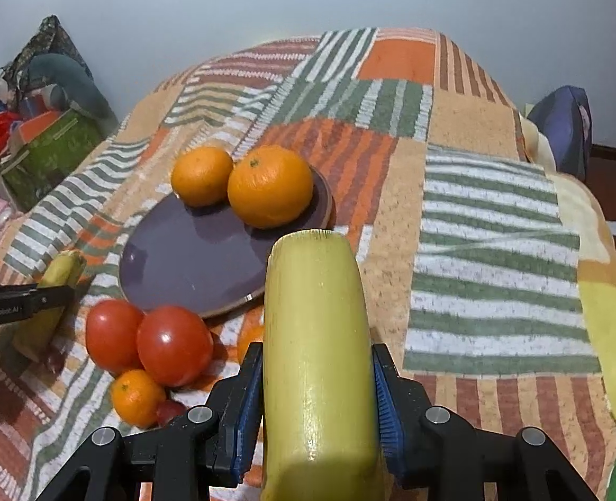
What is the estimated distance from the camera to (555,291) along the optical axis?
175 mm

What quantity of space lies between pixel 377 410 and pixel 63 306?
29.2 centimetres

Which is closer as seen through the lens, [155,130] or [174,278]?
[174,278]

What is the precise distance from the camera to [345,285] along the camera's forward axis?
0.362ft

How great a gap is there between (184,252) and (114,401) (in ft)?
0.479

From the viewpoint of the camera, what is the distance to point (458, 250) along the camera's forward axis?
20.0 cm

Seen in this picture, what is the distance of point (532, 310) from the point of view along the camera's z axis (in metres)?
0.169

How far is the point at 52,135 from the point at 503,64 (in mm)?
2012

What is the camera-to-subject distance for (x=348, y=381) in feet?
0.286

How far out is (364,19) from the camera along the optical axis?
1.025 metres

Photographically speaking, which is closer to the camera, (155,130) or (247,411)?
(247,411)

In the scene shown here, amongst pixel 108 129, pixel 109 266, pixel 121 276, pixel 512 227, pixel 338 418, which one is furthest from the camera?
pixel 108 129

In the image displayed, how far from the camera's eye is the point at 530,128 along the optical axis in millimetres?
357

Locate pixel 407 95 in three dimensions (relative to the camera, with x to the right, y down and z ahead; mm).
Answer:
(127, -205, 380)

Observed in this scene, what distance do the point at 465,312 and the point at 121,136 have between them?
0.600 metres

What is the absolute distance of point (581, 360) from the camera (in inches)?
5.35

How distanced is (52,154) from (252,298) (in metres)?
1.544

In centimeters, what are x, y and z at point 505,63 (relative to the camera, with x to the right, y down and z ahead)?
(81.6, -80.5, 102.7)

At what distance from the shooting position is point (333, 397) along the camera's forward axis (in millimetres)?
83

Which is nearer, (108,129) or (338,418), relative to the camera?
(338,418)

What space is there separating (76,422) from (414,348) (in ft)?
0.755

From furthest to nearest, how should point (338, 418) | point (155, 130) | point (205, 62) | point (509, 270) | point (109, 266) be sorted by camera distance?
point (205, 62)
point (155, 130)
point (109, 266)
point (509, 270)
point (338, 418)

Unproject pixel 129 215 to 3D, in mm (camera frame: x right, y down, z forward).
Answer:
(-217, -45, 356)
